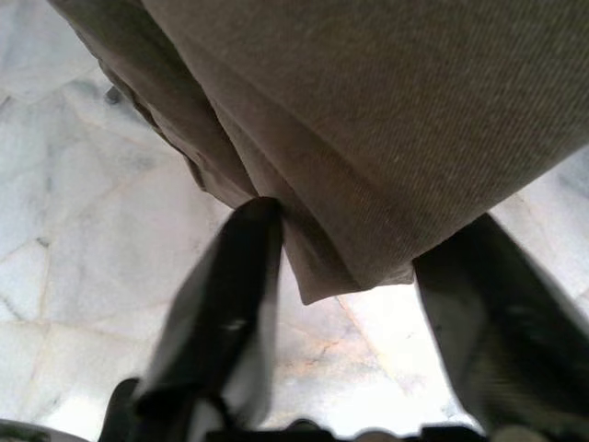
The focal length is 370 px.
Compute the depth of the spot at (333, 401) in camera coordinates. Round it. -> 0.61 metres
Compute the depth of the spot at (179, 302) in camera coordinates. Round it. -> 0.07 metres
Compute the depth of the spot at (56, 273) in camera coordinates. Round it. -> 0.72 metres
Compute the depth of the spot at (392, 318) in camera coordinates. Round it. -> 0.65 metres
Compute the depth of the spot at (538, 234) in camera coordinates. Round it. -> 0.70 metres
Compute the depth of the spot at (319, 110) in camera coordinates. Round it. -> 0.06 metres
